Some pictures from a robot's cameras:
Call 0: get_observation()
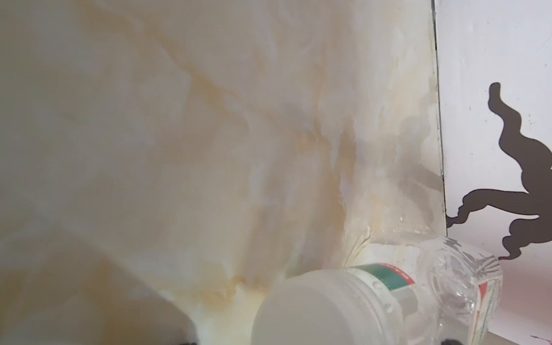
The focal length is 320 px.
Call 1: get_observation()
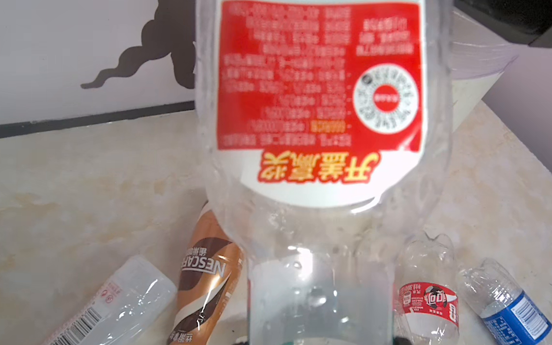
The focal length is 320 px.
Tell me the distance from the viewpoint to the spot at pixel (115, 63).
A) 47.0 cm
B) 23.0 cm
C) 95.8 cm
A) 47.0 cm
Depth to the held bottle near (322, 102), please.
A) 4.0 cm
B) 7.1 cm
B) 7.1 cm
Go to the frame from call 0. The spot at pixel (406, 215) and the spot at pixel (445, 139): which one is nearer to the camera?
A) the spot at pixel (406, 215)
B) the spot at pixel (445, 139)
A) the spot at pixel (406, 215)
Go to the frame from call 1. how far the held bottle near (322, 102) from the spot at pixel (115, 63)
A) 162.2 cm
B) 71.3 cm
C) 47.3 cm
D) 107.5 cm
C) 47.3 cm
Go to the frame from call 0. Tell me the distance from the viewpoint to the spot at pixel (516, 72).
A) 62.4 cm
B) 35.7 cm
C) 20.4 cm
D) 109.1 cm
C) 20.4 cm
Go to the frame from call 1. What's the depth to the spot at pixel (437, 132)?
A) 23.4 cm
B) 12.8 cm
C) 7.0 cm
C) 7.0 cm
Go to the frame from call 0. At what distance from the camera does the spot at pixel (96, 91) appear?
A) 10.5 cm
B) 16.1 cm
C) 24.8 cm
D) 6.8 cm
D) 6.8 cm
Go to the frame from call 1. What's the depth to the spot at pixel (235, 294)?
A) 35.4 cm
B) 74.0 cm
A) 35.4 cm
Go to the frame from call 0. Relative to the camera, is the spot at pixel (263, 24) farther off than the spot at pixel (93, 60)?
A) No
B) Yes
B) Yes
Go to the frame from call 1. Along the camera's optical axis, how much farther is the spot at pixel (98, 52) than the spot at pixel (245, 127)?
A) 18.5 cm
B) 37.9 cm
B) 37.9 cm
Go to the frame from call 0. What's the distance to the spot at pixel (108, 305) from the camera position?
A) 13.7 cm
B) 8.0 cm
B) 8.0 cm
